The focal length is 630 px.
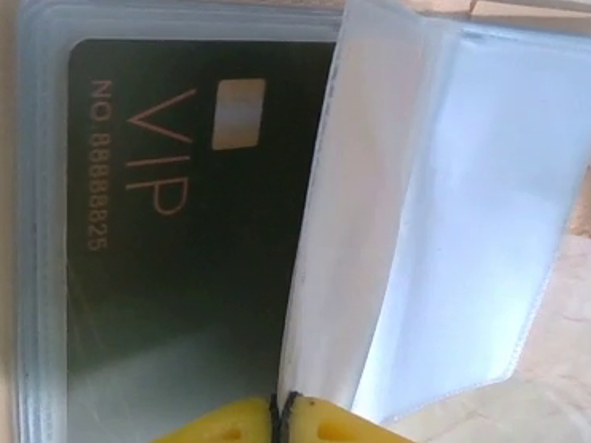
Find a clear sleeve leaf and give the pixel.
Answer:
[413,214]

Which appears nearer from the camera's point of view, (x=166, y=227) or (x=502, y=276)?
(x=166, y=227)

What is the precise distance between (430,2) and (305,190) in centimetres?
4.5

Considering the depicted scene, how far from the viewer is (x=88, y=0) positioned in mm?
83

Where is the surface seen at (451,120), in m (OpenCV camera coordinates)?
(0.032, -0.021, 0.129)

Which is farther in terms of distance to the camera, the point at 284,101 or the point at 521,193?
the point at 521,193

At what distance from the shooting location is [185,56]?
0.301 ft

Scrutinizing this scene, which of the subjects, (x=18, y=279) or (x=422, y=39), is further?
(x=422, y=39)

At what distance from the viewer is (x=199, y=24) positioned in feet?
0.301

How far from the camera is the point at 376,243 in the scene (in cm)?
12.6

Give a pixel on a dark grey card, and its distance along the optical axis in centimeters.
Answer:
(174, 246), 10.5 centimeters

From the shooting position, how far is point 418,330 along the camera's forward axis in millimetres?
156

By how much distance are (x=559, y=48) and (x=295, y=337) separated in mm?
89

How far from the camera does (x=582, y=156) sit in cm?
16.9

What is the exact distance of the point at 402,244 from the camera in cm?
13.5

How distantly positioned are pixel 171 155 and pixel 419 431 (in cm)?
13.4

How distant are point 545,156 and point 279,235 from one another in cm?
7.9

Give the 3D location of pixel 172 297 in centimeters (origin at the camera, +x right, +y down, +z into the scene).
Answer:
(-2.2, 1.3, 10.9)

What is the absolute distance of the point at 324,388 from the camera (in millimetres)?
130
